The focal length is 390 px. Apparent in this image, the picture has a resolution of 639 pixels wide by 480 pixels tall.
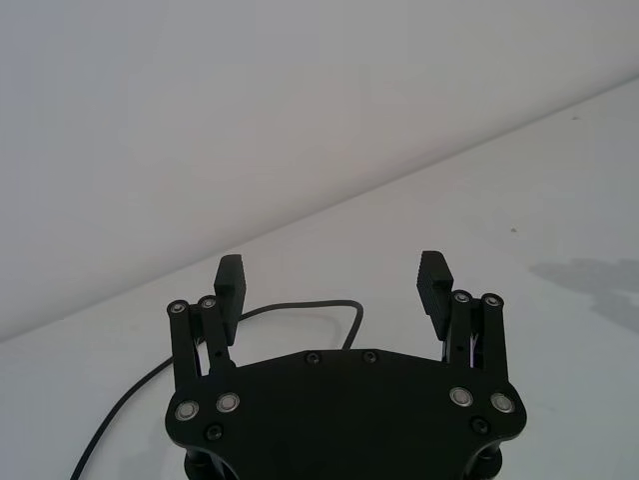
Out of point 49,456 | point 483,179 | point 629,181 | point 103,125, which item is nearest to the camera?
point 49,456

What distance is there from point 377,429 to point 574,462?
19.6 cm

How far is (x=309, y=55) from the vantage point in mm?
431

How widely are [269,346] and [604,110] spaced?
0.60 meters

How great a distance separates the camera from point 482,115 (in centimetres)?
57.4

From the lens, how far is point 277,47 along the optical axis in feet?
1.36

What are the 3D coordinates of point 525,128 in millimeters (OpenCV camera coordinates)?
(324, -177, 610)

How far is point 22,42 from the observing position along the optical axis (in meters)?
0.32

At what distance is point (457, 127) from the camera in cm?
56.2

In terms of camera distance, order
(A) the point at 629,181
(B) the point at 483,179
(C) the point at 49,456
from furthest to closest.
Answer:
(B) the point at 483,179 → (A) the point at 629,181 → (C) the point at 49,456

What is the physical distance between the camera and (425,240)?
1.465ft

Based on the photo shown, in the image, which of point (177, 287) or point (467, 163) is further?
point (467, 163)

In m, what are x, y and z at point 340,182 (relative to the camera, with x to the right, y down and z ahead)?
(0.029, -0.077, 0.515)

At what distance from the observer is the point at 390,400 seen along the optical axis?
107mm

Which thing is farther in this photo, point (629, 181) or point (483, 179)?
point (483, 179)

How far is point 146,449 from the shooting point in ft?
0.99

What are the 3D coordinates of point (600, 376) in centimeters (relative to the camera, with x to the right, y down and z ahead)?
(19.0, 9.1, 26.2)

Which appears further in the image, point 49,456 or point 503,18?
point 503,18

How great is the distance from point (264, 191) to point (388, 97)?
19.7 cm

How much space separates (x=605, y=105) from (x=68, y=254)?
2.536ft

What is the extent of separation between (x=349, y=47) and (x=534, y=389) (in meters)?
0.39

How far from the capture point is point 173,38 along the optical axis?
1.209 feet

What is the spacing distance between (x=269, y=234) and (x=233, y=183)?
0.09 m
